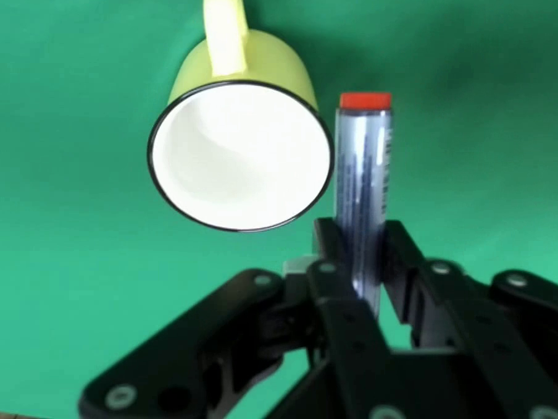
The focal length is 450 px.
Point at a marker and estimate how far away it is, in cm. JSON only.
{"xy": [363, 136], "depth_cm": 14.6}
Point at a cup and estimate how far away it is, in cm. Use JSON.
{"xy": [239, 144], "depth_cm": 23.4}
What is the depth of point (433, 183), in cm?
35.0
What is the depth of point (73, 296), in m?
0.426
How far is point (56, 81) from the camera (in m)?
0.289
